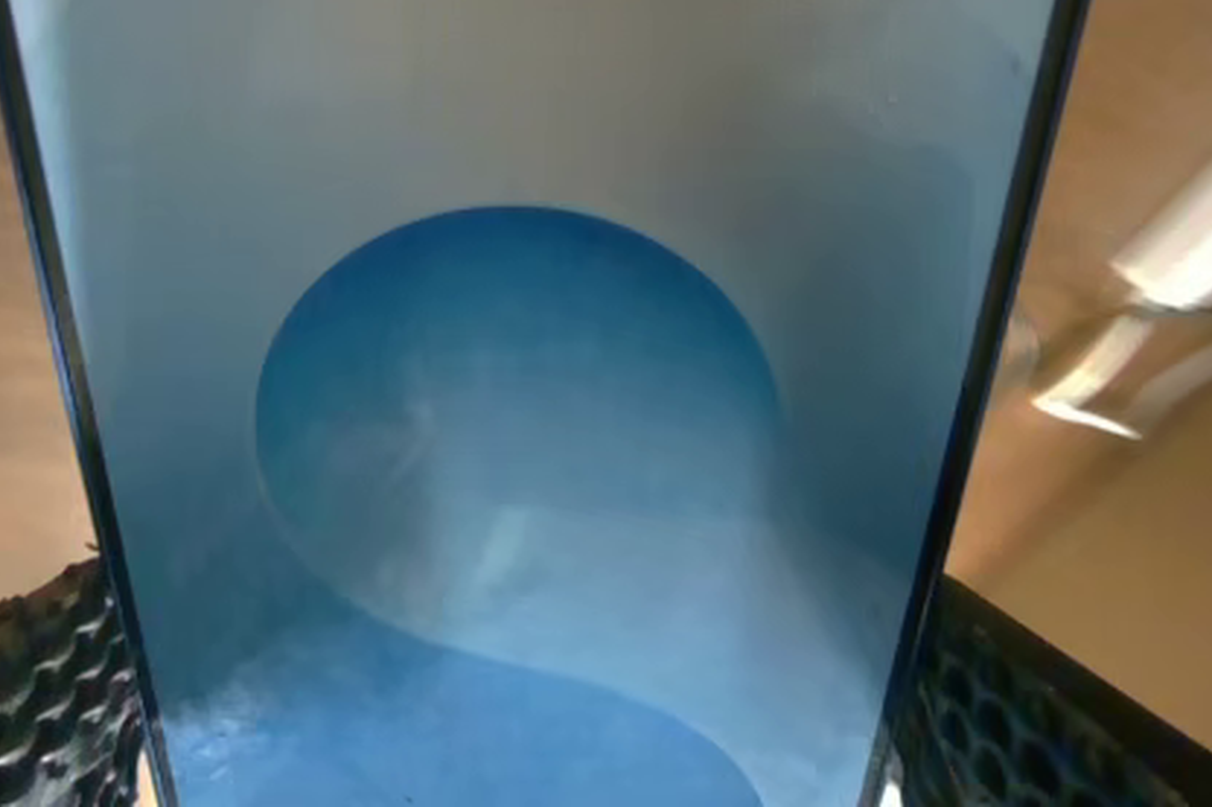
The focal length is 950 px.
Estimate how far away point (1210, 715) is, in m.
0.745
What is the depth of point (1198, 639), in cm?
75.6
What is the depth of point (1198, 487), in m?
0.764
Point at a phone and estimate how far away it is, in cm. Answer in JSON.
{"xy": [531, 83], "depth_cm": 6.8}
